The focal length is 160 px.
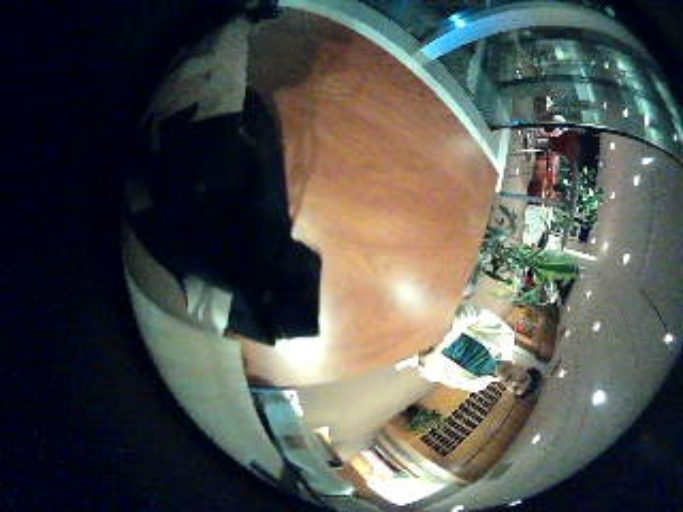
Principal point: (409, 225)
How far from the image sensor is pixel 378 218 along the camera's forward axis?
0.231 meters

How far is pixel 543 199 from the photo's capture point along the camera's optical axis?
133.6 centimetres

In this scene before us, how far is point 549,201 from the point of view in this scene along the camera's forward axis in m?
1.272

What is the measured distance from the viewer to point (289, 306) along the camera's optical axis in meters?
0.165

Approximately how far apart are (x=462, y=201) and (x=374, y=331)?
13.19 inches

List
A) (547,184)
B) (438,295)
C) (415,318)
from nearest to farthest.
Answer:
1. (415,318)
2. (438,295)
3. (547,184)

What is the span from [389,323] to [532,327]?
7631 millimetres

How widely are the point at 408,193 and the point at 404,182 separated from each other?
1.9 centimetres

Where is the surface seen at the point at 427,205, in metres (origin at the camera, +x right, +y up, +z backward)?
(0.033, 0.036, -0.289)

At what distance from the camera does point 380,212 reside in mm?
231

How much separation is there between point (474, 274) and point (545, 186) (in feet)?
13.611

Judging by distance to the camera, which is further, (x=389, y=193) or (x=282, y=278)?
(x=389, y=193)

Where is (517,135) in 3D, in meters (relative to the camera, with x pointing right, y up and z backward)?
(2.051, 1.711, -2.423)

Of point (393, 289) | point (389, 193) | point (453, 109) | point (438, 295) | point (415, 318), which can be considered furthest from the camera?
point (453, 109)

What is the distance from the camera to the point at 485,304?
3.204 meters

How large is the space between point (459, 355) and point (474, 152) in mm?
1014

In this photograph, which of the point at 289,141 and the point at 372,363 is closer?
the point at 289,141

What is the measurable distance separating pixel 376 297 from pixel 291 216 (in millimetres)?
187

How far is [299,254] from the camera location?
169mm

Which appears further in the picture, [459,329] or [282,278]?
[459,329]

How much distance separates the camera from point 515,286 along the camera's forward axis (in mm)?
755

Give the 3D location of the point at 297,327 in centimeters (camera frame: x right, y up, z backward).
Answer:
(-16.1, -14.7, -17.4)

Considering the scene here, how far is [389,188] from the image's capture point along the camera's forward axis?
23.1cm
